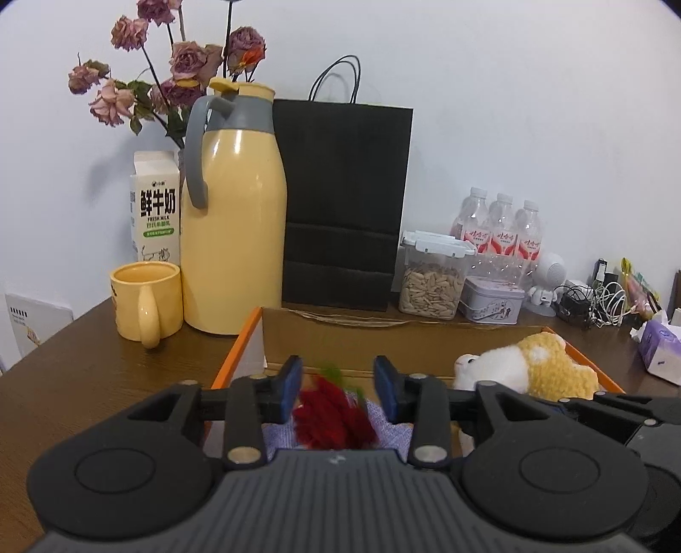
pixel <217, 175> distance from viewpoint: 316 mm.
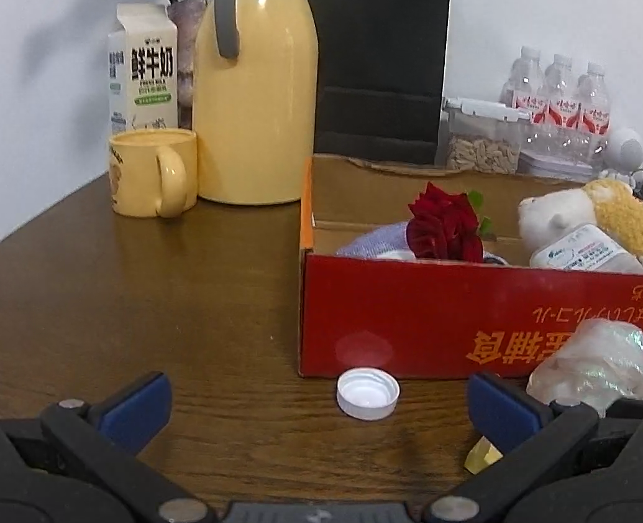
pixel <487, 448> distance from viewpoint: 174 mm.
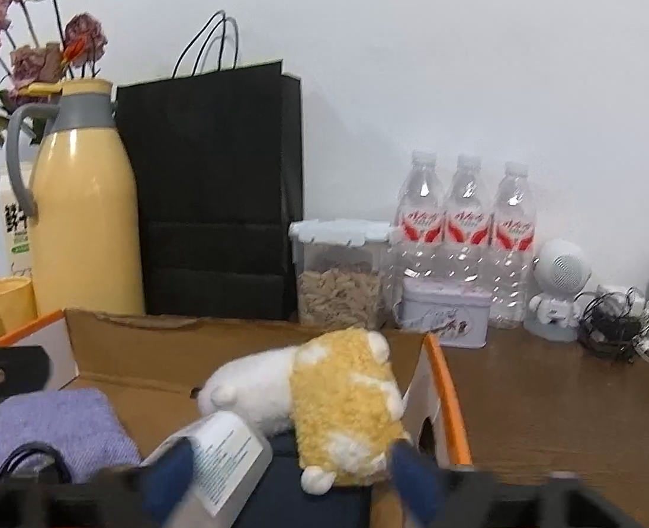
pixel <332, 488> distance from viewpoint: 196 mm.
